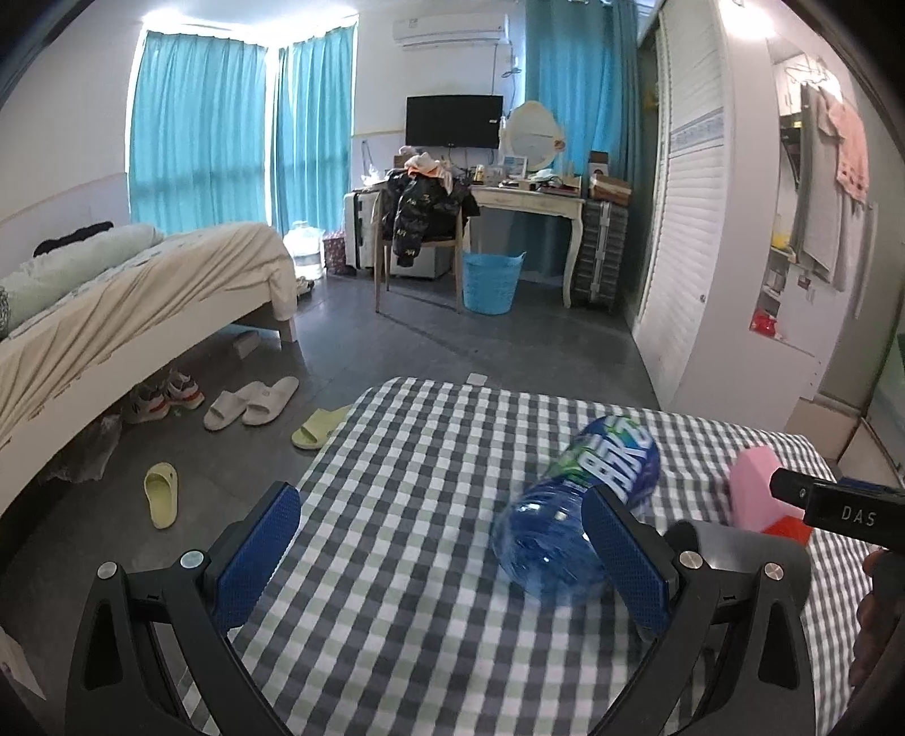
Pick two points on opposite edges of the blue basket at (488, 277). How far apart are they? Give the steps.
Physical size ≈ 30.2 cm
Edges: (463, 283), (517, 283)
Apparent size = 517 − 463 = 54 px
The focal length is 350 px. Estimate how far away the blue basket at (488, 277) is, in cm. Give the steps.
Depth = focal length × physical size ÷ apparent size = 350 × 30.2 ÷ 54 = 195.7 cm
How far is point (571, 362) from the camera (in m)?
1.507
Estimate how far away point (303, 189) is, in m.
2.793
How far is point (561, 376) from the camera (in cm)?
140.1
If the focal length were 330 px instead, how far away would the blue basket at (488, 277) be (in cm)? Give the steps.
Depth = focal length × physical size ÷ apparent size = 330 × 30.2 ÷ 54 = 184.6 cm
